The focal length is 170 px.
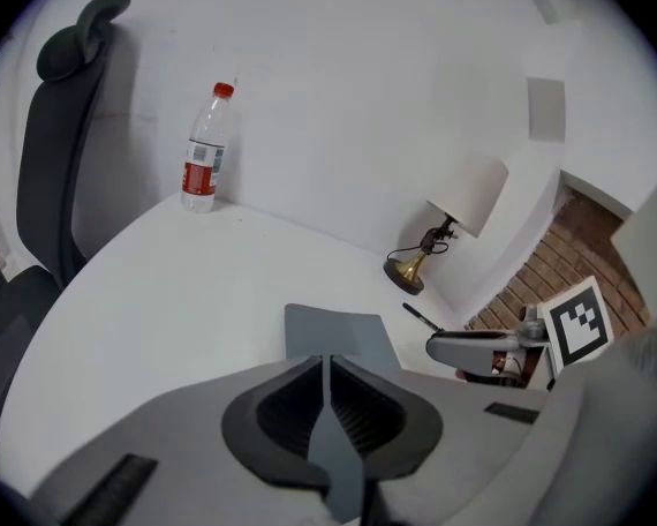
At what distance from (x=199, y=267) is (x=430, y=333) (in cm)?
43.7

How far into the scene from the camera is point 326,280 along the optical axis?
31.0 cm

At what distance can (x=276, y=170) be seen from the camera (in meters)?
0.360

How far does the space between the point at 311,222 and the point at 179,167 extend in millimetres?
356

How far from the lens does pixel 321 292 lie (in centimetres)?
27.7

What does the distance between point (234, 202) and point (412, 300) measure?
0.504 metres

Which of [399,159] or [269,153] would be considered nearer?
[269,153]

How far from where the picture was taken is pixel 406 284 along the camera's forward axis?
43.2 centimetres

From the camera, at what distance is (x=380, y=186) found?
42.6cm

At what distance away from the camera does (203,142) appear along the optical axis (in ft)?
0.698

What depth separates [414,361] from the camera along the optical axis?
242 mm

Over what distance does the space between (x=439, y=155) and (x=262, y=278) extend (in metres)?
0.538

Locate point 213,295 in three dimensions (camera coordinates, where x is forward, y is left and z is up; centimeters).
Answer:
(17.9, 13.3, -3.8)

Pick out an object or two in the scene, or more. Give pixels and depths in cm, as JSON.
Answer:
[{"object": "notebook", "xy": [344, 331], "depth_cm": 21.8}]

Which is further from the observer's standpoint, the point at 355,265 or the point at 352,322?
the point at 355,265

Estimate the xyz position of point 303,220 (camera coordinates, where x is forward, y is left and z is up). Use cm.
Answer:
(44.6, 6.5, 11.1)

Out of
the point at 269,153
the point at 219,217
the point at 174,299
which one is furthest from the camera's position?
the point at 269,153

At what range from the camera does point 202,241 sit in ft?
0.769
